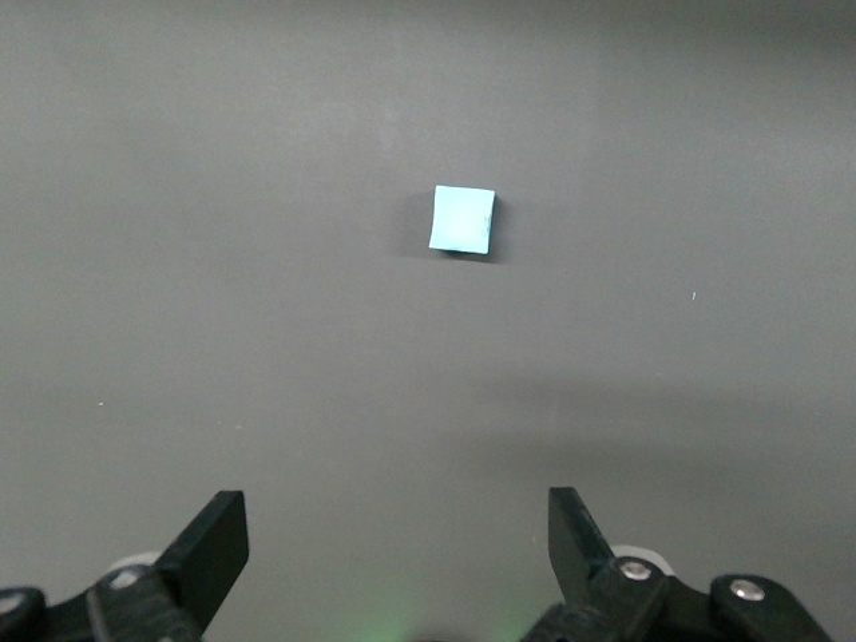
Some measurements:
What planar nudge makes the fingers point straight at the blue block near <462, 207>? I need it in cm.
4 cm right and 15 cm up.

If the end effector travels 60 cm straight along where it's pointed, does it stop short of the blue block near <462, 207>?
No.

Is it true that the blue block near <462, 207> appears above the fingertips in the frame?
Yes.

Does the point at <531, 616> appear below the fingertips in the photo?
Yes.

